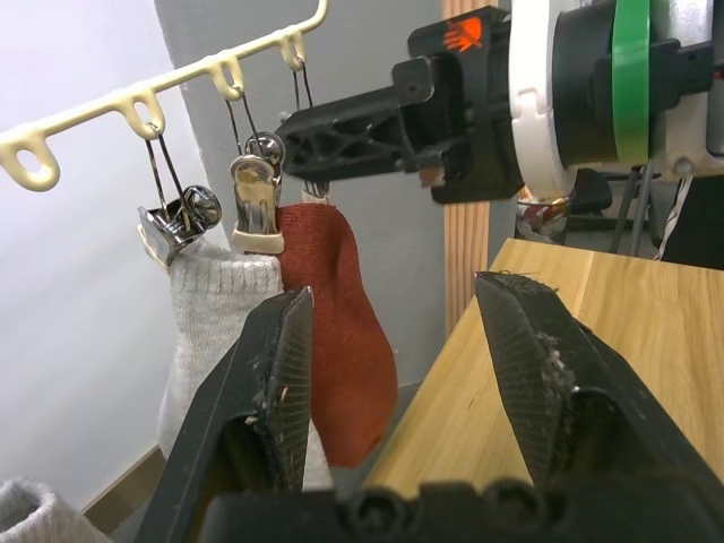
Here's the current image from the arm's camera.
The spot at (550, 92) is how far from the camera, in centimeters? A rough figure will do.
12 cm

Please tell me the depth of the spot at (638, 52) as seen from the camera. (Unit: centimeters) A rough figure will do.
11 cm

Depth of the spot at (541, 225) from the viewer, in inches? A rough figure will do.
53 in

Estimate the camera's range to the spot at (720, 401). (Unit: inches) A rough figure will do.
12 in

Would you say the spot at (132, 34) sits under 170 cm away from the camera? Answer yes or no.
Yes

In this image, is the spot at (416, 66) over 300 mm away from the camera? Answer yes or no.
No

